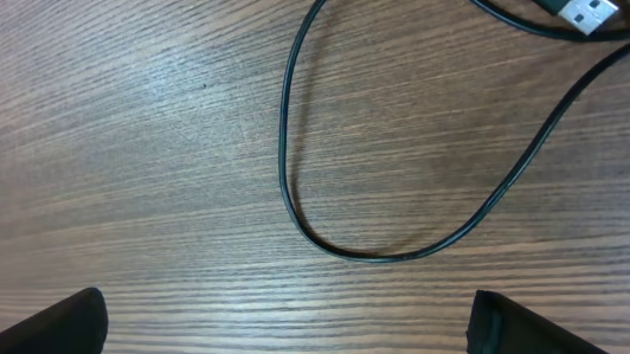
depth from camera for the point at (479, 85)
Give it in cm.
15.5 centimeters
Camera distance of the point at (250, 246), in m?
0.215 meters
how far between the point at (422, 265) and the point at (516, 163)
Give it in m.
0.063 meters
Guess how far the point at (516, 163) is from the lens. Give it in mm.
157 millimeters
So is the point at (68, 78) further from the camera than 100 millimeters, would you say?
yes
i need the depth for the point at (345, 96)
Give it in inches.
6.8 inches
